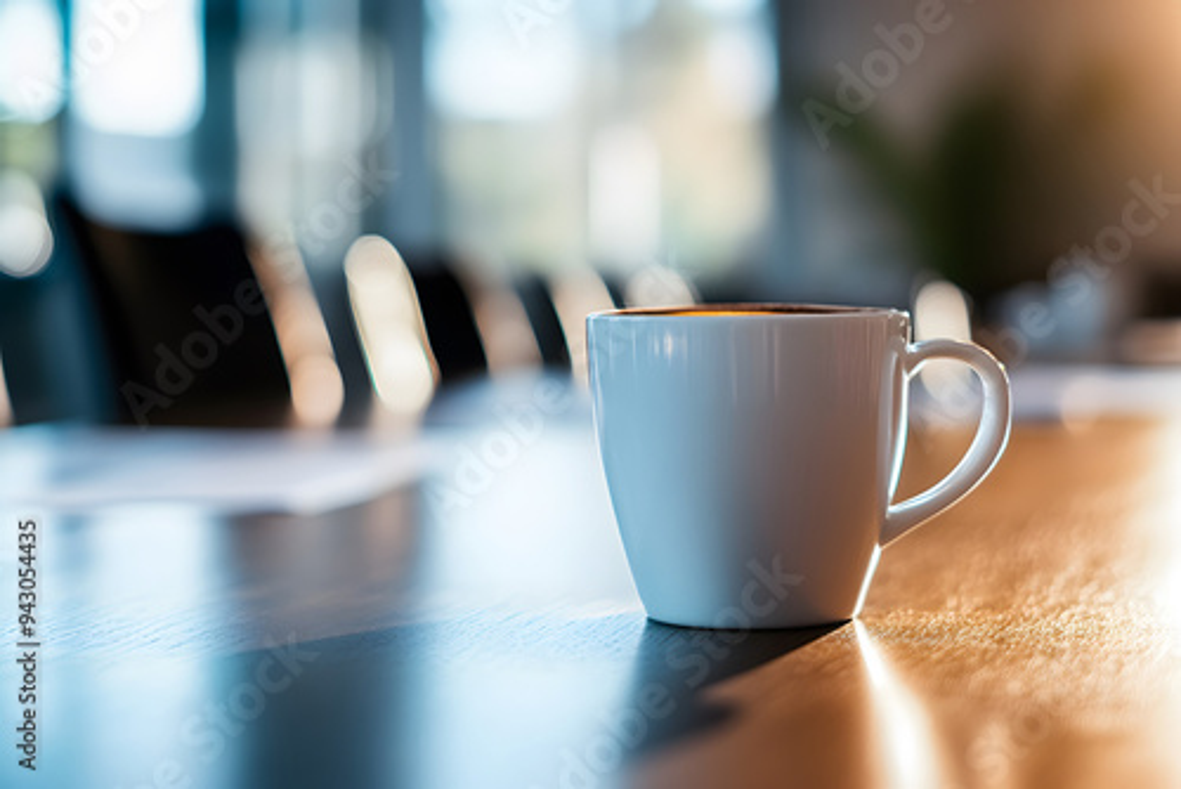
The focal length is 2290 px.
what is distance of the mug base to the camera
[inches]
23.4 inches.
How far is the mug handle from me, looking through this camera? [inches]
24.6 inches.
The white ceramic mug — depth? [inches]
23.3 inches.
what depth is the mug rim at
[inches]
24.7 inches.
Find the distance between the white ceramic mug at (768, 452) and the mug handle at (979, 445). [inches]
2.7 inches.
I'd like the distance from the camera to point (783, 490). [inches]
23.4 inches.
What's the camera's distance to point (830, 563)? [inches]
23.5 inches.
